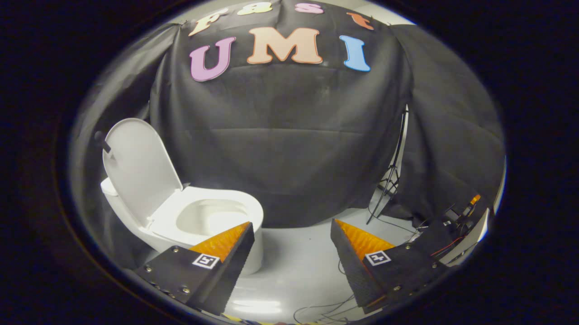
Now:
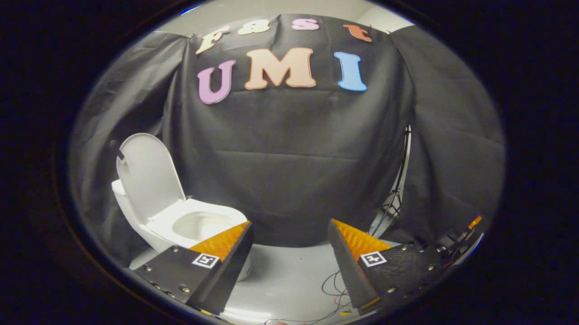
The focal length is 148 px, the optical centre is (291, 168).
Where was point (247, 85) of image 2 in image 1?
[249, 59]
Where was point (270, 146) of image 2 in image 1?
[275, 122]
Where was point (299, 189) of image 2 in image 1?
[306, 165]
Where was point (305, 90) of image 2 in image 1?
[311, 66]
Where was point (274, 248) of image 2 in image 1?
[283, 230]
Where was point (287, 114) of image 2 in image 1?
[293, 89]
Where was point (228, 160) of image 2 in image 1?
[227, 139]
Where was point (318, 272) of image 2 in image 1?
[331, 249]
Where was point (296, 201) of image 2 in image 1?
[302, 178]
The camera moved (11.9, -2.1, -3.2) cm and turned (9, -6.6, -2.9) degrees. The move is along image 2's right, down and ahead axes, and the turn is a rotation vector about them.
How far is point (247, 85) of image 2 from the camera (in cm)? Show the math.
Same point in image 1: (249, 59)
Lens distortion: too large to triangulate
Depth by eye ~ 63.8 cm
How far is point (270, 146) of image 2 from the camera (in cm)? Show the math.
Same point in image 1: (275, 122)
Lens distortion: too large to triangulate
Depth by eye ~ 74.2 cm
